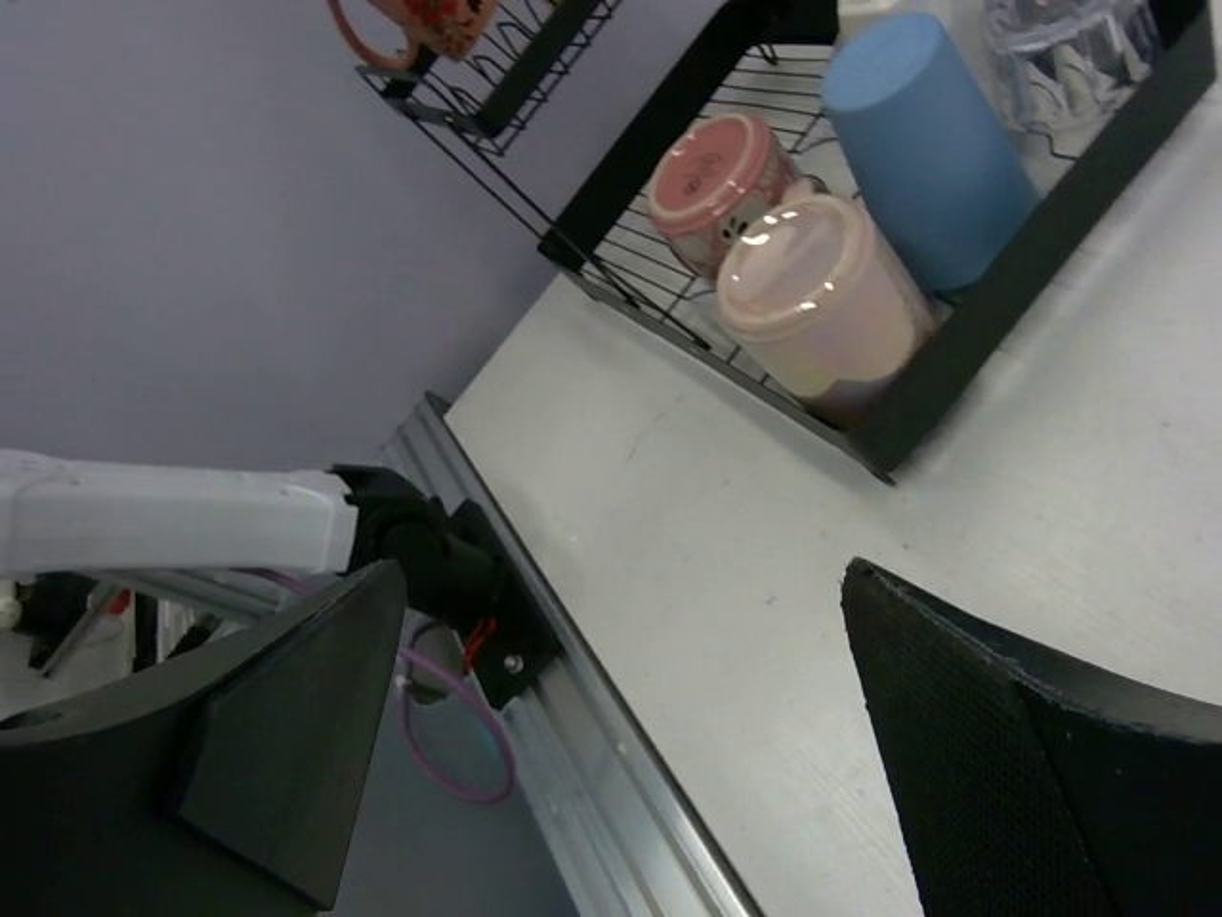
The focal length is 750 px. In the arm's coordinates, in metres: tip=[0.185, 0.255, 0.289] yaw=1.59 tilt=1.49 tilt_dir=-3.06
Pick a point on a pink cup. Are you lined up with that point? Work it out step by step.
Pink cup: pixel (728, 172)
Going straight down, the gripper lands at: (1014, 785)
Error right in the picture ≈ -0.025 m
Error up in the picture ≈ 0.295 m
Picture right, in the arm's axes = (cos(yaw), sin(yaw)) = (cos(1.59), sin(1.59)) = (-0.019, 1.000)
Picture up, in the arm's axes = (-sin(yaw), cos(yaw)) = (-1.000, -0.019)
Move = error right × picture right + error up × picture up = -0.025 × (-0.019, 1.000) + 0.295 × (-1.000, -0.019) = (-0.295, -0.031) m
Goal = tip + move = (0.185, 0.255) + (-0.295, -0.031) = (-0.110, 0.224) m
Length of the move = √((-0.295)² + (-0.031)²) = 0.297 m
Lined up (within 0.02 m)? 0.297 ≥ 0.02, so no
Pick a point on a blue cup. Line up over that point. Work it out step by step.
Blue cup: pixel (948, 191)
Going straight down, the gripper lands at: (1014, 785)
Error right in the picture ≈ 0.067 m, after correcting for the viewing angle (in raw pixels, the point is left of the landing spot)
Error up in the picture ≈ 0.257 m
Picture right, in the arm's axes = (cos(yaw), sin(yaw)) = (cos(1.59), sin(1.59)) = (-0.019, 1.000)
Picture up, in the arm's axes = (-sin(yaw), cos(yaw)) = (-1.000, -0.019)
Move = error right × picture right + error up × picture up = 0.067 × (-0.019, 1.000) + 0.257 × (-1.000, -0.019) = (-0.258, 0.062) m
Goal = tip + move = (0.185, 0.255) + (-0.258, 0.062) = (-0.073, 0.317) m
Length of the move = √((-0.258)² + 0.062²) = 0.265 m
Lined up to begin with (within 0.02 m)? 0.265 ≥ 0.02, so no
